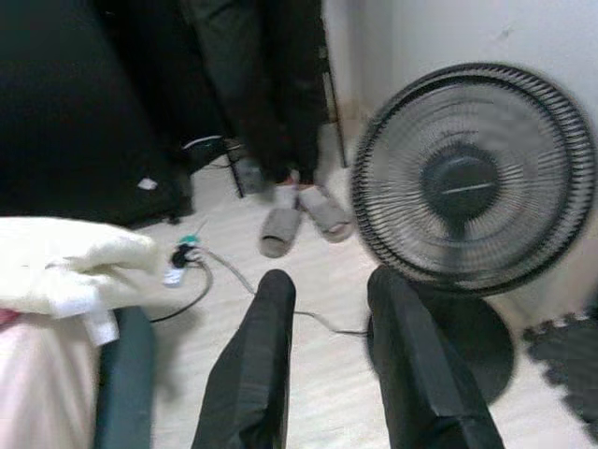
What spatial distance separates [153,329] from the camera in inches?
38.23

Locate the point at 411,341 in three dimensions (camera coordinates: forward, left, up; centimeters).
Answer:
(7.3, -2.1, -2.3)

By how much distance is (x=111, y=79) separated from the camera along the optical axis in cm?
95.3

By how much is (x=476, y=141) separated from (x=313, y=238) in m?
0.688

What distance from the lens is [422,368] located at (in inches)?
2.67

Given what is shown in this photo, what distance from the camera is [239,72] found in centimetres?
88.9

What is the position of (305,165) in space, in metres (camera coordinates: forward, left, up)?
(1.175, -0.010, 0.179)

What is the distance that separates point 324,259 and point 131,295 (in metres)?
0.550

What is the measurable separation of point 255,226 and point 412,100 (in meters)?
0.796

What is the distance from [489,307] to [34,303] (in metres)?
0.899

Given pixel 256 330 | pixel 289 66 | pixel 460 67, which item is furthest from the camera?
pixel 289 66

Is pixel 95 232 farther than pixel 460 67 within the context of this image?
Yes

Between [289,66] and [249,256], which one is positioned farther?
[249,256]

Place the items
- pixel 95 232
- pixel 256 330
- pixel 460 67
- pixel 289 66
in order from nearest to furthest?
1. pixel 256 330
2. pixel 460 67
3. pixel 95 232
4. pixel 289 66

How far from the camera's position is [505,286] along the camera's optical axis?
558 mm

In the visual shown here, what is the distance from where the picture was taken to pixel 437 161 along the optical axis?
544mm

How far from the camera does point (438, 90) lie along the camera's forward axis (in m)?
0.526

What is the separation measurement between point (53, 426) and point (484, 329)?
32.56 inches

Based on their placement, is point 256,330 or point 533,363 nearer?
point 256,330

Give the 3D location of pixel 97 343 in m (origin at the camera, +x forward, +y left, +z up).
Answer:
(0.569, 0.307, -0.181)

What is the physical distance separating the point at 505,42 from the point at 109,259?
31.42 inches

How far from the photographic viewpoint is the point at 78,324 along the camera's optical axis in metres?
0.629

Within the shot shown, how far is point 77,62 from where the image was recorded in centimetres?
90.8
